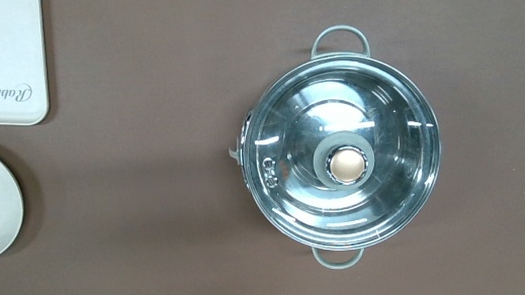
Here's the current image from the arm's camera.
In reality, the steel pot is 241 mm wide.
